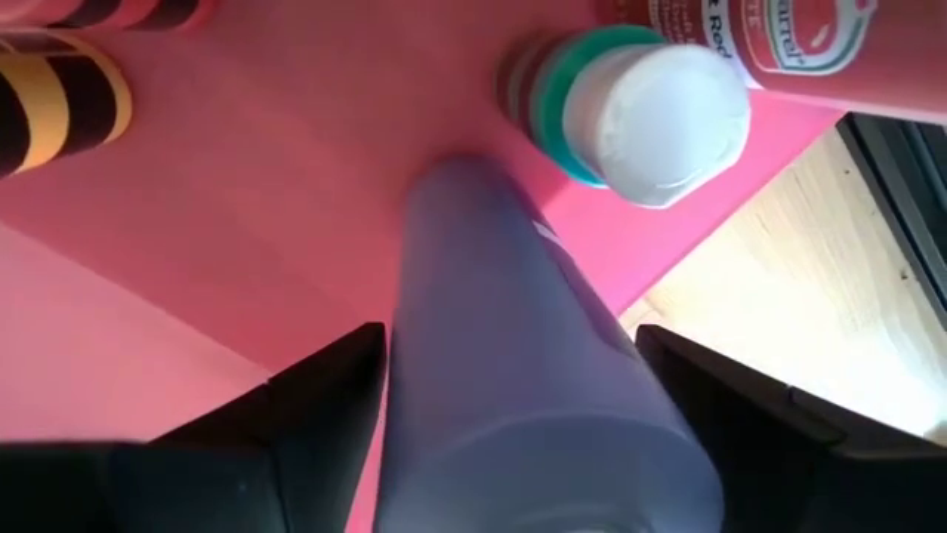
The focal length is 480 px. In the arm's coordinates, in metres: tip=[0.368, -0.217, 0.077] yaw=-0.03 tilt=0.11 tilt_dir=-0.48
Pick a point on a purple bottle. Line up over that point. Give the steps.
Purple bottle: pixel (517, 369)
Going straight down, the gripper lands at: (476, 220)
Error right in the picture ~ -0.008 m, ignoring height (the point only appears right of the landing spot because of the viewpoint)
Error up in the picture ~ 0.021 m, ignoring height (the point only appears below the landing spot because of the viewpoint)
Picture right, in the arm's axes = (cos(yaw), sin(yaw)) = (cos(-0.03), sin(-0.03)) = (1.000, -0.030)
Picture up, in the arm's axes = (-sin(yaw), cos(yaw)) = (0.030, 1.000)
Move = error right * picture right + error up * picture up = -0.008 * (1.000, -0.030) + 0.021 * (0.030, 1.000) = (-0.007, 0.021) m
Target = tip + move = (0.368, -0.217) + (-0.007, 0.021) = (0.361, -0.196) m
Length of the move = sqrt((-0.007)**2 + 0.021**2) = 0.022 m
Lined up to begin with (within 0.02 m)? 0.022 >= 0.02, so no
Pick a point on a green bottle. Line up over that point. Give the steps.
Green bottle: pixel (637, 110)
Going straight down, the gripper lands at: (476, 220)
Error right in the picture ~ 0.015 m
Error up in the picture ~ 0.051 m
Picture right, in the arm's axes = (cos(yaw), sin(yaw)) = (cos(-0.03), sin(-0.03)) = (1.000, -0.030)
Picture up, in the arm's axes = (-sin(yaw), cos(yaw)) = (0.030, 1.000)
Move = error right * picture right + error up * picture up = 0.015 * (1.000, -0.030) + 0.051 * (0.030, 1.000) = (0.017, 0.051) m
Target = tip + move = (0.368, -0.217) + (0.017, 0.051) = (0.385, -0.166) m
Length of the move = sqrt(0.017**2 + 0.051**2) = 0.054 m
Lined up to begin with (within 0.02 m)? 0.054 >= 0.02, so no
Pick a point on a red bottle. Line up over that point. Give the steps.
Red bottle: pixel (770, 43)
Going straight down, the gripper lands at: (476, 220)
Error right in the picture ~ 0.043 m
Error up in the picture ~ 0.062 m
Picture right, in the arm's axes = (cos(yaw), sin(yaw)) = (cos(-0.03), sin(-0.03)) = (1.000, -0.030)
Picture up, in the arm's axes = (-sin(yaw), cos(yaw)) = (0.030, 1.000)
Move = error right * picture right + error up * picture up = 0.043 * (1.000, -0.030) + 0.062 * (0.030, 1.000) = (0.045, 0.061) m
Target = tip + move = (0.368, -0.217) + (0.045, 0.061) = (0.413, -0.156) m
Length of the move = sqrt(0.045**2 + 0.061**2) = 0.076 m
Lined up to begin with (within 0.02 m)? 0.076 >= 0.02, so no
